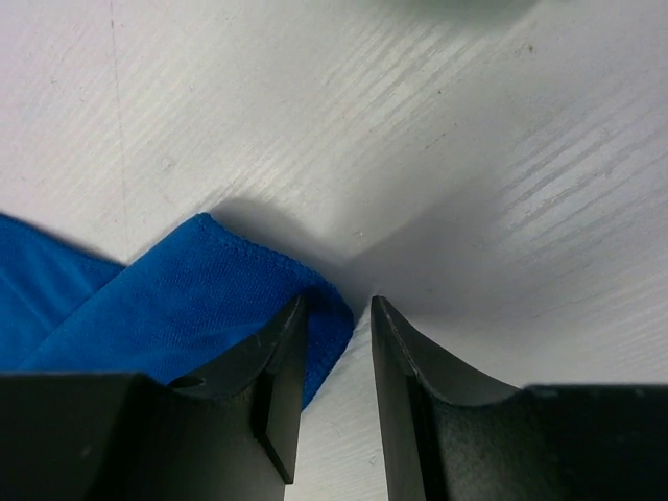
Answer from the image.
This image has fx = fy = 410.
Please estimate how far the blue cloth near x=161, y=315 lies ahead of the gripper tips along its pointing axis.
0.6 centimetres
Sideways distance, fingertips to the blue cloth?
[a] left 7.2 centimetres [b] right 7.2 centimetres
a
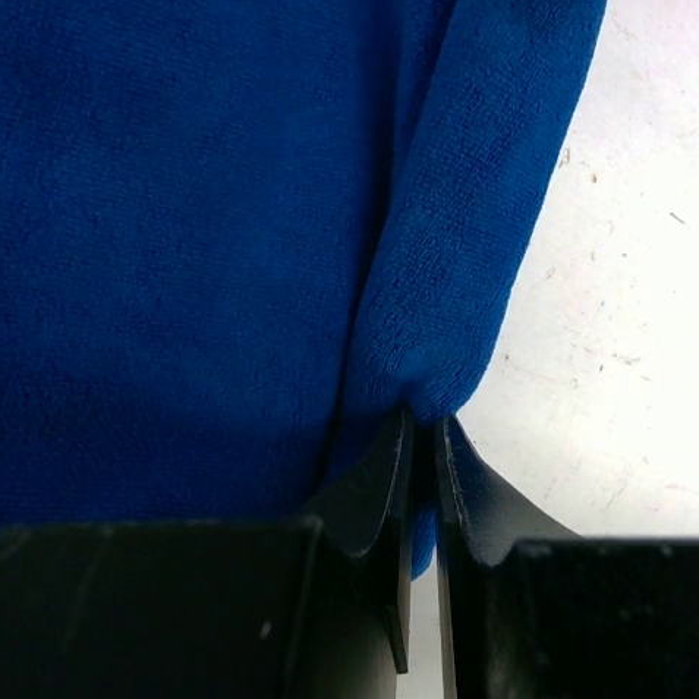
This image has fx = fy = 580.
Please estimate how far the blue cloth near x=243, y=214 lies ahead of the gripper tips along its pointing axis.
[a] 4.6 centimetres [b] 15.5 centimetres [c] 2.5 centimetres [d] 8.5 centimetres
c
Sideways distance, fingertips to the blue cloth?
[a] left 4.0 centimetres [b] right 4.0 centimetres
a
